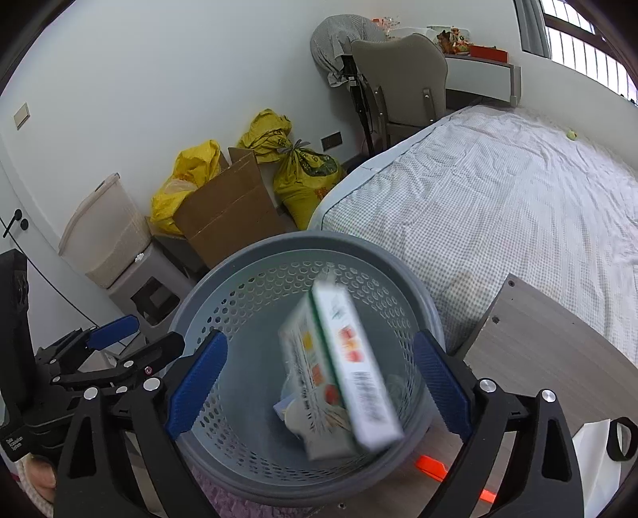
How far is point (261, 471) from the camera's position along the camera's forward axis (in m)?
0.159

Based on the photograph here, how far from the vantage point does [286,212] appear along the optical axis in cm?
135.2

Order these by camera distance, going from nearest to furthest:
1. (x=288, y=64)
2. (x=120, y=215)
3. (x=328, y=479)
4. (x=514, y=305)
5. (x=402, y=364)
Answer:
(x=328, y=479) < (x=514, y=305) < (x=402, y=364) < (x=120, y=215) < (x=288, y=64)

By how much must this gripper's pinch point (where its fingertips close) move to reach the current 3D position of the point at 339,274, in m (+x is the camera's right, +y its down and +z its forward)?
(0.021, -0.034, 0.157)

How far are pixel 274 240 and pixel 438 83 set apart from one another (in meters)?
1.015

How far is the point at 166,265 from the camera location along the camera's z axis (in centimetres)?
76.6

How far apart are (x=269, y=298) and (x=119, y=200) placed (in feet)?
2.388

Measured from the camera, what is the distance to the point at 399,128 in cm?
104.4

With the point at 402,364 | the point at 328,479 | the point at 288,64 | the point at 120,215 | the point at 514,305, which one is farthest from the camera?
the point at 288,64

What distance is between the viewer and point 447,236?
0.368 meters

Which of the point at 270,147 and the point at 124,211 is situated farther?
the point at 270,147

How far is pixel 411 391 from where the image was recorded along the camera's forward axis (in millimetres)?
178

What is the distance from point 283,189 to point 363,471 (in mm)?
1242

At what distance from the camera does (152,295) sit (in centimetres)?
105.1

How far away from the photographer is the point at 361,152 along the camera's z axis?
1.603 m

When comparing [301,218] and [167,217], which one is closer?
[167,217]

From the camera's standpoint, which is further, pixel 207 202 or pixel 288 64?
pixel 288 64

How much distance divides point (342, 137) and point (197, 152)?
1034 mm

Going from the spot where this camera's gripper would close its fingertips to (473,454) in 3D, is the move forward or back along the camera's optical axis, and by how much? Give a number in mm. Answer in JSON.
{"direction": "back", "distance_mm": 88}

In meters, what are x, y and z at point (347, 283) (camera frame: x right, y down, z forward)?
(0.032, 0.014, 0.291)

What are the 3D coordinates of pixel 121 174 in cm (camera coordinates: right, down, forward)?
(-86.8, -42.4, 73.8)

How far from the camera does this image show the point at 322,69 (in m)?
1.072

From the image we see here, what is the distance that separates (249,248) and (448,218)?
1.118 feet

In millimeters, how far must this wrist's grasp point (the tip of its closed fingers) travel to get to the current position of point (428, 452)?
124

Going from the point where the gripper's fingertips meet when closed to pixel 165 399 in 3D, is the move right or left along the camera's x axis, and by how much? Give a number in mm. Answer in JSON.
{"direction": "left", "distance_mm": 53}

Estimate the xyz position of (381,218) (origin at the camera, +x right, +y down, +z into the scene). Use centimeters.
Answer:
(11.0, -9.5, 42.5)

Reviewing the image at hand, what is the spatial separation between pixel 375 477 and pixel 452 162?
0.635 meters
